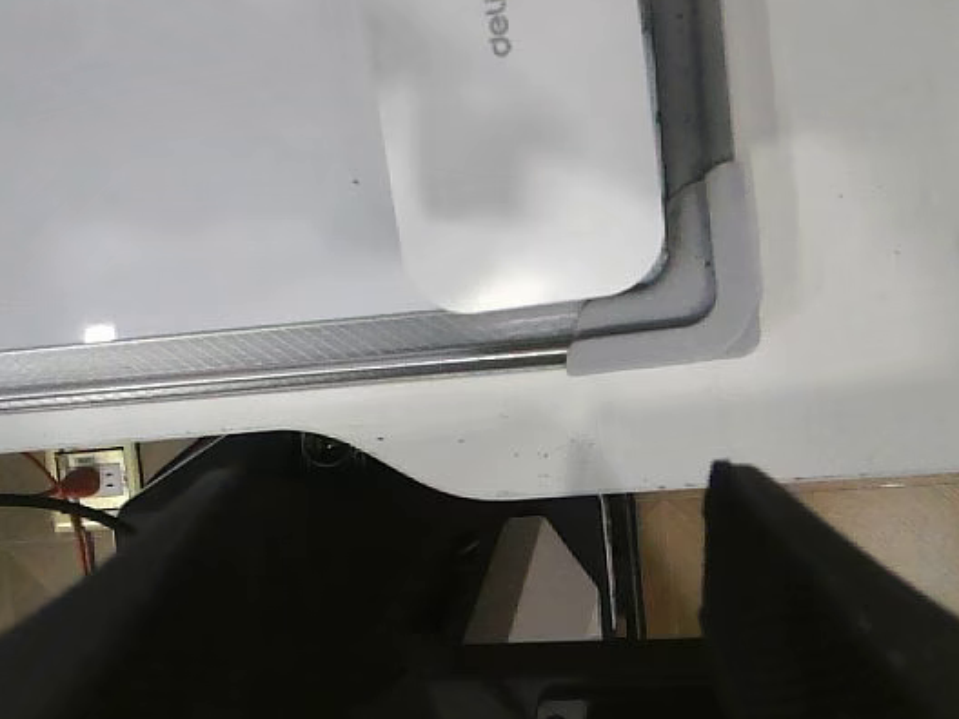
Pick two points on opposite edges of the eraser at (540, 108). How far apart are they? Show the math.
Actual span ~ 6.1 cm
Endpoints: (383, 129), (653, 94)
Span in the image = sqrt((653 - 383)**2 + (129 - 94)**2) = 272 px
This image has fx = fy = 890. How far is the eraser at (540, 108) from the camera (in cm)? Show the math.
Distance = focal length * actual span / span in the image = 890 * 6.1 / 272 = 20.0 cm
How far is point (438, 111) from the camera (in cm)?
20.2
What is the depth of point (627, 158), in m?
0.197
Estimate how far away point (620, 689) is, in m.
0.257
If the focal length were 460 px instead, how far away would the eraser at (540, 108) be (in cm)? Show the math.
Distance = focal length * actual span / span in the image = 460 * 6.1 / 272 = 10.3 cm
